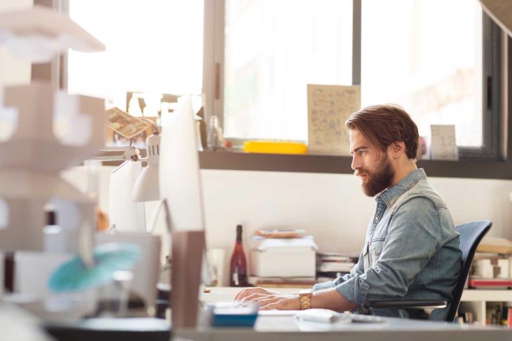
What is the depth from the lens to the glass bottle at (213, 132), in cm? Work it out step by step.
Edges: (213, 115), (213, 149)
Real span across the line of sight ~ 17.6 cm
Apparent span = 149 - 115 = 34 px
Focal length ~ 650 px
Distance from the camera = focal length * real span / apparent span = 650 * 17.6 / 34 = 336.5 cm
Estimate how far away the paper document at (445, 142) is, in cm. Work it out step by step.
Edges: (443, 124), (443, 160)
Real span across the line of sight ~ 20.4 cm
Apparent span = 160 - 124 = 36 px
Distance from the camera = focal length * real span / apparent span = 650 * 20.4 / 36 = 368.3 cm
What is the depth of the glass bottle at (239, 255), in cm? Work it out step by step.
Edges: (236, 225), (239, 286)
Real span across the line of sight ~ 30.2 cm
Apparent span = sqrt((239 - 236)**2 + (286 - 225)**2) = 61 px
Distance from the camera = focal length * real span / apparent span = 650 * 30.2 / 61 = 321.8 cm
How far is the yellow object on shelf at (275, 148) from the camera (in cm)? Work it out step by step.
Edges: (243, 146), (307, 148)
Real span across the line of sight ~ 33.7 cm
Apparent span = sqrt((307 - 243)**2 + (148 - 146)**2) = 64 px
Distance from the camera = focal length * real span / apparent span = 650 * 33.7 / 64 = 342.3 cm
